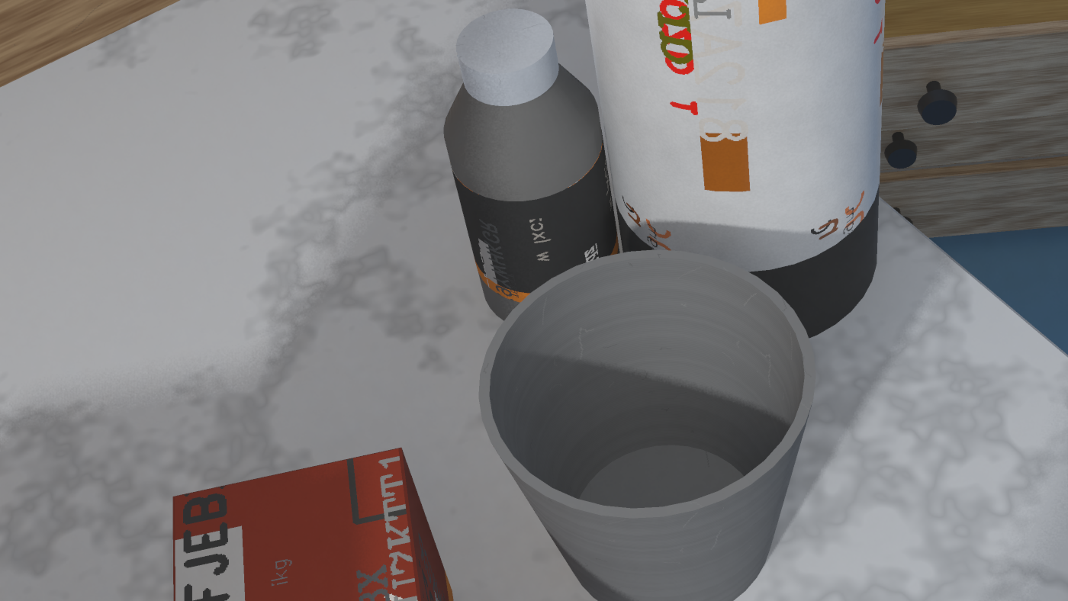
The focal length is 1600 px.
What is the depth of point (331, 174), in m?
0.62
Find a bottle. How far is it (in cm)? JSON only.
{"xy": [526, 159], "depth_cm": 49.3}
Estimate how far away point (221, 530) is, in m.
0.42
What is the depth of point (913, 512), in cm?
48.5
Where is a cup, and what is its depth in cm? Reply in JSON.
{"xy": [652, 420], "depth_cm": 50.3}
